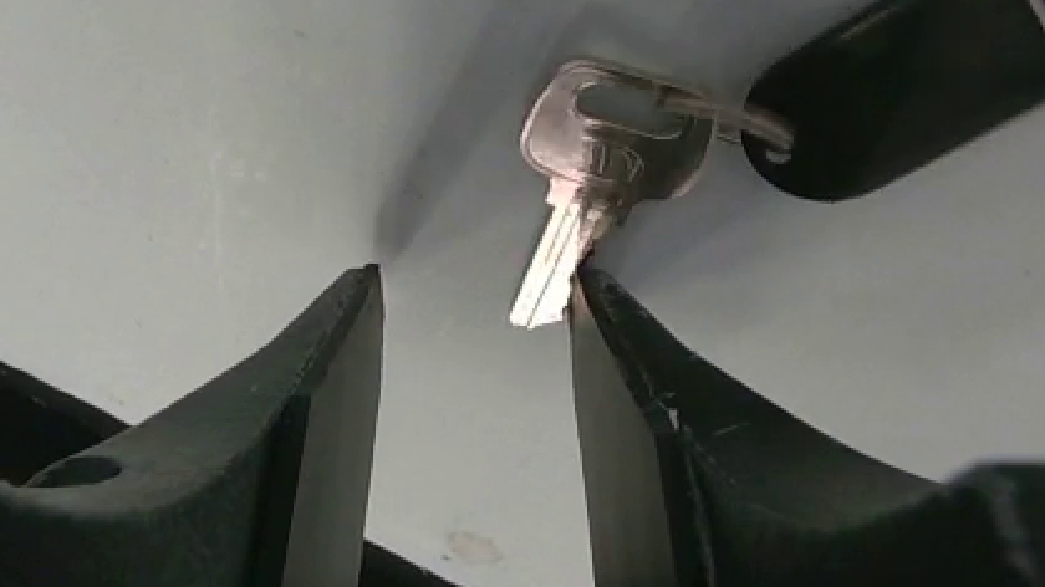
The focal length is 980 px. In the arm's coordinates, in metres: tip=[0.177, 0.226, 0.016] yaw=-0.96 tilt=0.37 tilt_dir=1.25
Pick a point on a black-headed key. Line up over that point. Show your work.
Black-headed key: pixel (613, 160)
Where the gripper would land: (482, 268)
Gap right in the picture ≈ 0.019 m
Gap up in the picture ≈ 0.024 m
Picture right, in the arm's axes = (cos(yaw), sin(yaw)) = (cos(-0.96), sin(-0.96)) = (0.574, -0.819)
Picture up, in the arm's axes = (-sin(yaw), cos(yaw)) = (0.819, 0.574)
Move = gap right · picture right + gap up · picture up = 0.019 · (0.574, -0.819) + 0.024 · (0.819, 0.574) = (0.031, -0.002) m
Goal = tip + move = (0.177, 0.226) + (0.031, -0.002) = (0.208, 0.224) m
Distance to move = √(0.031² + (-0.002)²) = 0.031 m
Lined up before the move (within 0.02 m)? 0.031 ≥ 0.02, so no
